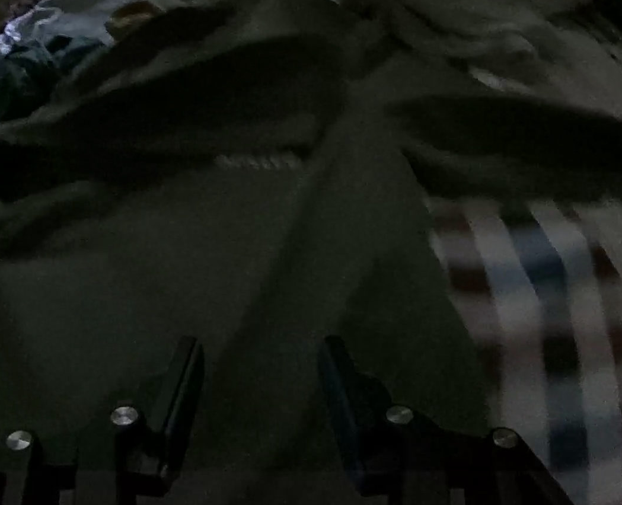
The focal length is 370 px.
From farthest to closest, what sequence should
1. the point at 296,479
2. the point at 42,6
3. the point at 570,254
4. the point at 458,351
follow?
the point at 42,6 > the point at 570,254 > the point at 458,351 > the point at 296,479

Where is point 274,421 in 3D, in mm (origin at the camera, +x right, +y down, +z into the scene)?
(-13, 70, 139)

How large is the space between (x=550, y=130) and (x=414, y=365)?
20.7cm

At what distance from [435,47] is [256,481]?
1.305 ft

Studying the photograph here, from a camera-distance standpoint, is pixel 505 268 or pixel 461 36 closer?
pixel 505 268

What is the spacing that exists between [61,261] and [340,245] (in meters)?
0.184

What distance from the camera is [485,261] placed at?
19.3cm

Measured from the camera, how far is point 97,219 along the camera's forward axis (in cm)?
22.6

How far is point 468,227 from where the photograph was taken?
21.3cm

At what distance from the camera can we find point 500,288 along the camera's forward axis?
18.0 centimetres

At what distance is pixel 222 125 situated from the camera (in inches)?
9.85

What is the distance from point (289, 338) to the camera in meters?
0.159

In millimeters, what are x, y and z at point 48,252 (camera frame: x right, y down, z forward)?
(-184, 0, 211)

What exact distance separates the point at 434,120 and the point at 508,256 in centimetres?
11.4

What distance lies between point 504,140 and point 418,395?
195mm

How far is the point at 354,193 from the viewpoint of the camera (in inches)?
8.31

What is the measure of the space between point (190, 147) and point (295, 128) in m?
0.075

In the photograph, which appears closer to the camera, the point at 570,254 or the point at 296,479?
the point at 296,479

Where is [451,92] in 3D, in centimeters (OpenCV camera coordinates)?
(11.0, -12.0, 24.5)

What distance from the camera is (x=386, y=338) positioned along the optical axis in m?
0.157

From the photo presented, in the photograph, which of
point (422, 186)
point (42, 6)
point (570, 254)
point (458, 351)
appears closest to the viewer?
point (458, 351)

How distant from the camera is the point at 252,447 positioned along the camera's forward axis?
13.3 centimetres

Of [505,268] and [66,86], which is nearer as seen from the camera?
[505,268]
